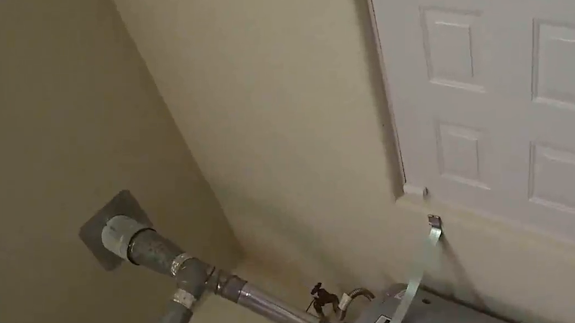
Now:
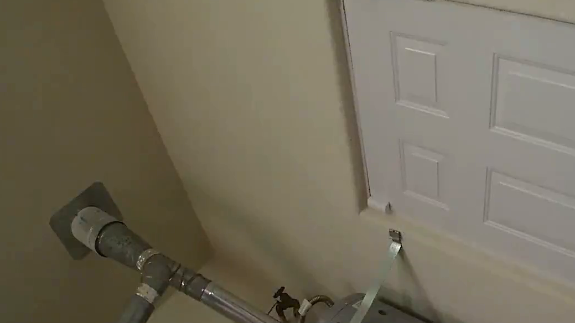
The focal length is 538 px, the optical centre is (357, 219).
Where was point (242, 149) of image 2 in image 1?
[268, 144]
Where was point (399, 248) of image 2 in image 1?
[440, 233]
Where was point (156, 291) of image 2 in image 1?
[193, 296]
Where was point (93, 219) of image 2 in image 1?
[123, 227]
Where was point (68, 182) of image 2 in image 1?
[91, 189]
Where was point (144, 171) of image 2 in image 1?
[169, 175]
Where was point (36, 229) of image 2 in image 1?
[64, 240]
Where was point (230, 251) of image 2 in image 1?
[262, 250]
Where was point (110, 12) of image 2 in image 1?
[123, 15]
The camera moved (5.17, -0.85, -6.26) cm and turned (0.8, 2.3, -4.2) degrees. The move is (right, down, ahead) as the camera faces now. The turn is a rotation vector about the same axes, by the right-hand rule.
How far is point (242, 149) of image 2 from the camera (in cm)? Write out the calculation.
Same point in image 1: (268, 144)
Lens distortion: small
Corrected for the turn = (268, 144) rotated by (-0.8, -2.3, 4.2) degrees = (251, 144)
Parallax in x = 251 - 242 = 9 px, too small to triangulate
Depth ~ 212.1 cm
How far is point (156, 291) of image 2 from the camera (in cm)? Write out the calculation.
Same point in image 1: (193, 296)
Lens distortion: small
Corrected for the turn = (193, 296) rotated by (-0.8, -2.3, 4.2) degrees = (163, 292)
Parallax in x = 163 - 156 = 7 px, too small to triangulate
Depth ~ 196.9 cm
